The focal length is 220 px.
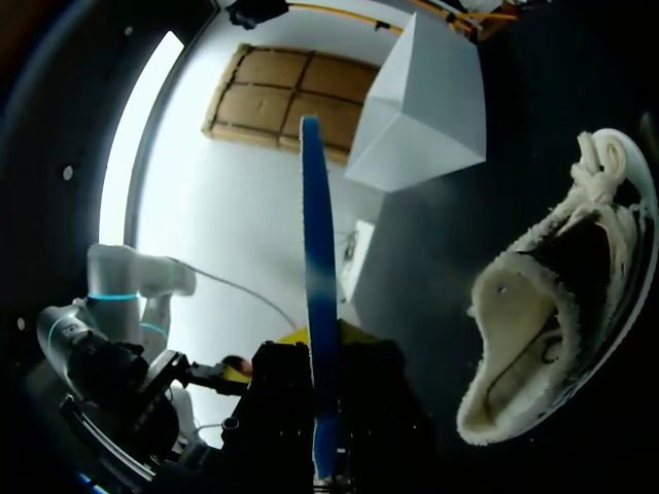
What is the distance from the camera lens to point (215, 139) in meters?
1.331

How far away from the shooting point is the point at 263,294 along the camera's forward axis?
1.562 meters

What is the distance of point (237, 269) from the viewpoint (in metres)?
1.519

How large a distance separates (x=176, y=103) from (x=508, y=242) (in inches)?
87.88

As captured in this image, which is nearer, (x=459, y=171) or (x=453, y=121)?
(x=453, y=121)

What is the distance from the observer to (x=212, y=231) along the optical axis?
4.800 ft

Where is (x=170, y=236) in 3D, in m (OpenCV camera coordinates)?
(-1.310, -0.059, 1.459)

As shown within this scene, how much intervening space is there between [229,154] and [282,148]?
0.415 m

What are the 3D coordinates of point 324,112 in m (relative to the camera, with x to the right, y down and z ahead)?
(-0.025, -0.821, 1.196)

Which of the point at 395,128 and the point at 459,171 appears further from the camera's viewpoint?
the point at 459,171

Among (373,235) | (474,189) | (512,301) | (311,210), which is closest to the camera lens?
(311,210)

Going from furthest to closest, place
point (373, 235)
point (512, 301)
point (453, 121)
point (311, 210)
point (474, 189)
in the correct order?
point (373, 235) > point (474, 189) > point (453, 121) > point (512, 301) > point (311, 210)

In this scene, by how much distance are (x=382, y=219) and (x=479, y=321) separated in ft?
1.695

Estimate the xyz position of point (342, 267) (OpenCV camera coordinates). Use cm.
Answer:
(9.5, 16.8, 153.9)

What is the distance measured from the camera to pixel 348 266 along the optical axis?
1.394 meters

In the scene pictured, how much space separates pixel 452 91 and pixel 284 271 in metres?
1.471

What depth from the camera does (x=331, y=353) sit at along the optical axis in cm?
7.0

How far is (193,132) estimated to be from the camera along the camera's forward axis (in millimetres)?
1321

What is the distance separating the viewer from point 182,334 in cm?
160.9

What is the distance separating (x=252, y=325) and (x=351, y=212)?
3.826ft

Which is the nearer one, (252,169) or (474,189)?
(474,189)

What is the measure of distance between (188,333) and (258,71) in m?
2.265

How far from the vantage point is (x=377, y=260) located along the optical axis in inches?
22.35
